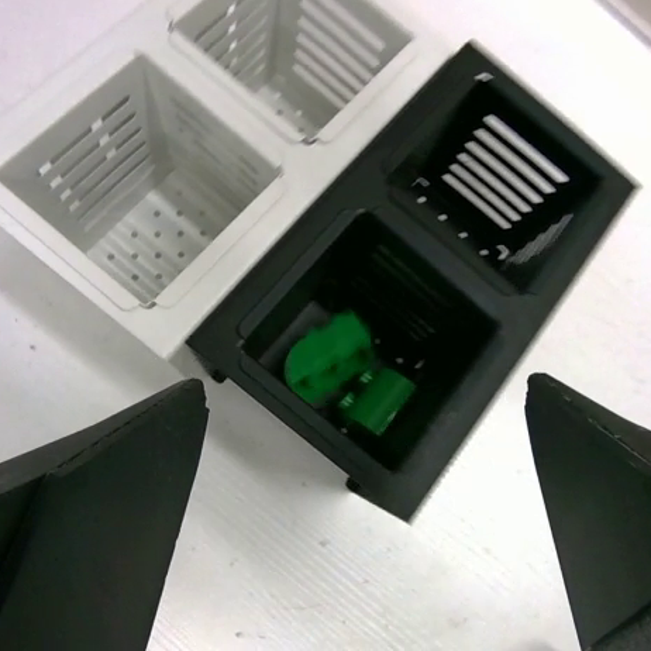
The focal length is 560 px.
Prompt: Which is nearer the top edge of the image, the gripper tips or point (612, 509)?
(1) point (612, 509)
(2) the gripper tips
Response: 2

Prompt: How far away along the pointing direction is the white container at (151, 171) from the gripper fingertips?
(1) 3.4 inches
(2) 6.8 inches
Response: 2

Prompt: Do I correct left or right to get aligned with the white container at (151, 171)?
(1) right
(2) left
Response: 2

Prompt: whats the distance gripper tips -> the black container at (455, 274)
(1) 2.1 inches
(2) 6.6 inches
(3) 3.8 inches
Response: 3

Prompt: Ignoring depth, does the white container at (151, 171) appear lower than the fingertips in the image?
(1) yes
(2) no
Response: 2

